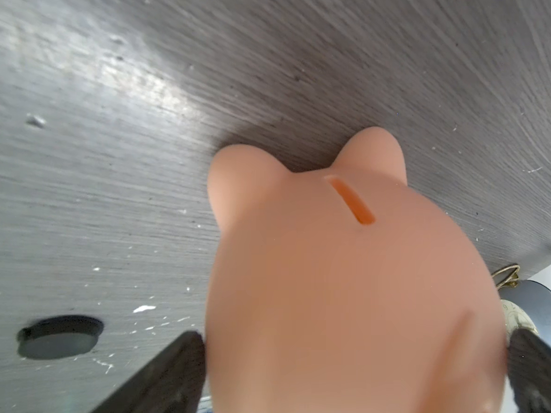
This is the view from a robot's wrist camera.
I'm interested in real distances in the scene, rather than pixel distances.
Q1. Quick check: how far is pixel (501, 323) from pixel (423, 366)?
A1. 0.033m

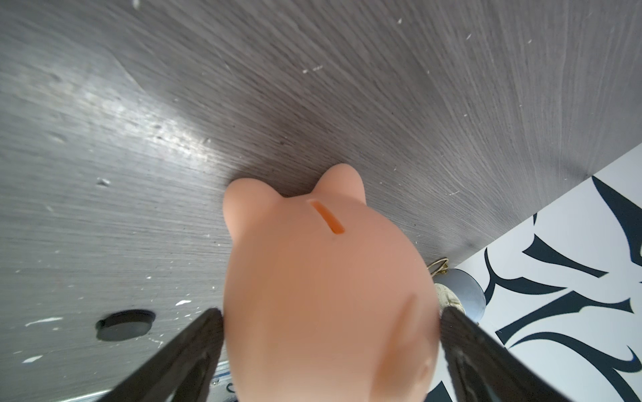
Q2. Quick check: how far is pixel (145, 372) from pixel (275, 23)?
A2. 0.110m

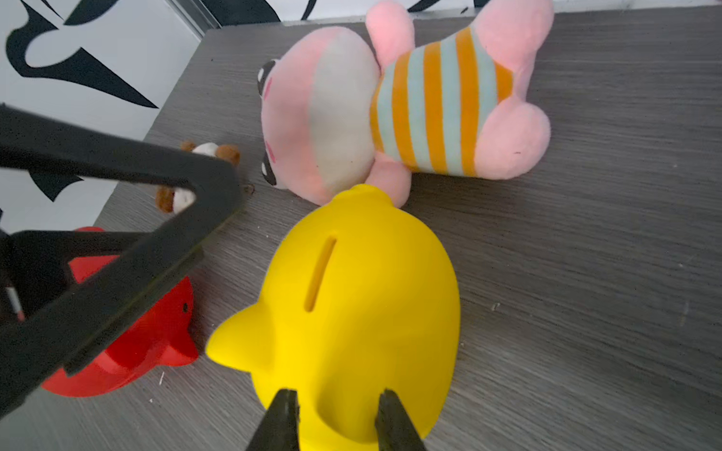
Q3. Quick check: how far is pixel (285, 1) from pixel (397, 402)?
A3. 0.467m

